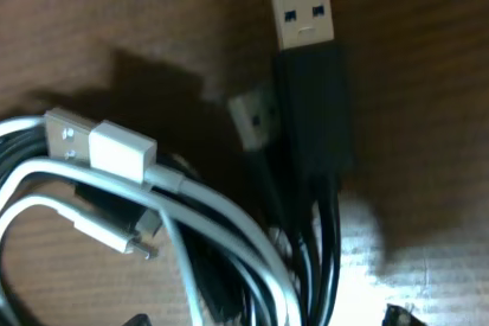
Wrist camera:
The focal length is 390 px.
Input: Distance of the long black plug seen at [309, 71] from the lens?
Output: Approx. 80 mm.
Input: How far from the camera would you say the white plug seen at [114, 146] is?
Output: Approx. 91 mm.
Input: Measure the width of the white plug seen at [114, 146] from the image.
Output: Approx. 11 mm.
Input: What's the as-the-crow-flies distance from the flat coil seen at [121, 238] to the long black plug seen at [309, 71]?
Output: Approx. 65 mm.
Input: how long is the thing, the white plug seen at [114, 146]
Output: Approx. 16 mm.
